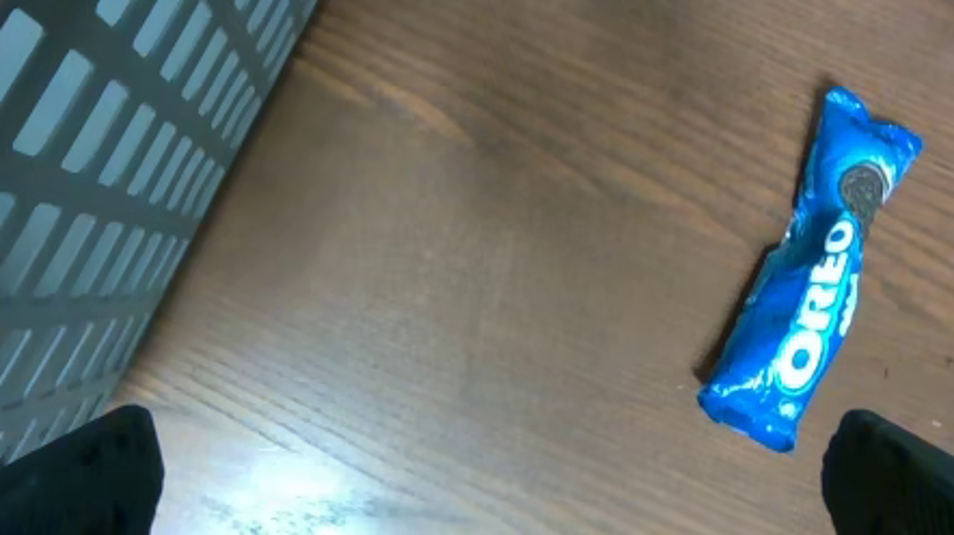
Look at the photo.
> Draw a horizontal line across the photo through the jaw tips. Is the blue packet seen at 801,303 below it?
No.
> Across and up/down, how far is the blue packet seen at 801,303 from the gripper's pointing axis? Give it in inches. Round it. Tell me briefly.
Move the gripper 6 in right and 5 in down.
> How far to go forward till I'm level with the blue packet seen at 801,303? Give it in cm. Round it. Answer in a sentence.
For the fingertips to be even with the blue packet seen at 801,303, the arm must advance 22 cm.
